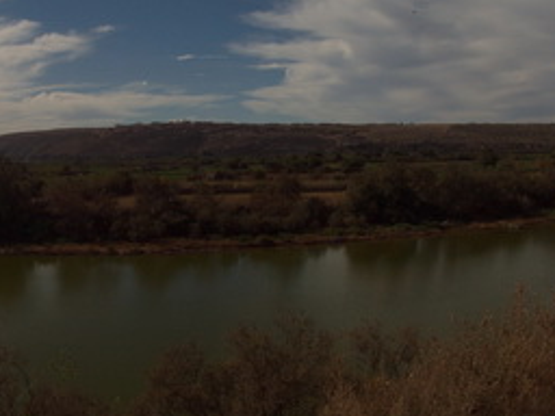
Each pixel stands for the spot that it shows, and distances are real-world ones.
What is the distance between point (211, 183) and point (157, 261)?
1692 centimetres

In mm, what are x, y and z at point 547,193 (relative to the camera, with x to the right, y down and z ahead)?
(17383, -969, 43099)

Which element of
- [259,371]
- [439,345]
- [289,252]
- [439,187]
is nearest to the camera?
[439,345]

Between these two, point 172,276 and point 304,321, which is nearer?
point 304,321

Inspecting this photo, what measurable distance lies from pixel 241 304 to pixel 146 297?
160 inches

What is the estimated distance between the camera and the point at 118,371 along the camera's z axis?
51.2 ft

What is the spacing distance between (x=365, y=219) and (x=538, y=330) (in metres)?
34.0

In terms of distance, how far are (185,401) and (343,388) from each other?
5.87m

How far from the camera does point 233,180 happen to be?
51348 millimetres

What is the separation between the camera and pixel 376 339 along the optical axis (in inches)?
481

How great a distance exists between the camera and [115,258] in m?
33.5

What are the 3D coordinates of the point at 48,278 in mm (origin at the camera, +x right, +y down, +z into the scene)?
(-10144, 3078, 29590)

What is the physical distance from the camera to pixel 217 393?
34.3 ft

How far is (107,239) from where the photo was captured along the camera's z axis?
120 ft

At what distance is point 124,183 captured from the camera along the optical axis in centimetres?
4238

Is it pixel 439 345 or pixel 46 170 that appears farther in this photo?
pixel 46 170

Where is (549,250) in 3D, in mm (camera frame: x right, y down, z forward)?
(12588, 1909, 31156)

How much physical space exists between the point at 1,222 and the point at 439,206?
83.6ft

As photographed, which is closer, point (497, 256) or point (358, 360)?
point (358, 360)

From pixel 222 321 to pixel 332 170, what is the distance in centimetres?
3972

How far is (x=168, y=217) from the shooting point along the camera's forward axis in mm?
36845

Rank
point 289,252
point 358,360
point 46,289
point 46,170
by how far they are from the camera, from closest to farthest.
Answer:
point 358,360 < point 46,289 < point 289,252 < point 46,170

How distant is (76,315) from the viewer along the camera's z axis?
73.1 ft
